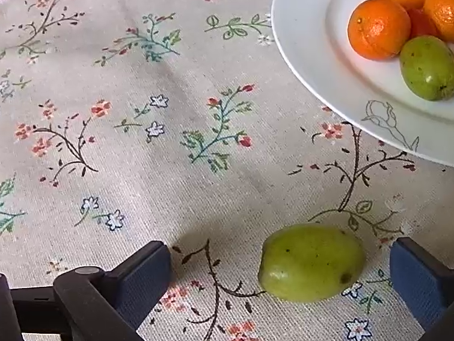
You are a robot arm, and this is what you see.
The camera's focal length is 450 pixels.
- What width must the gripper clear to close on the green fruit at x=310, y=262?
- Something like 3.4 centimetres.
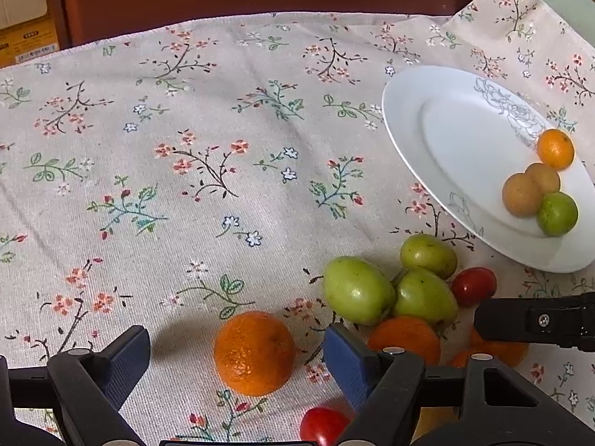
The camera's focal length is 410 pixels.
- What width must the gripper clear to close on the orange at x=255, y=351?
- Something like 3.2 centimetres.
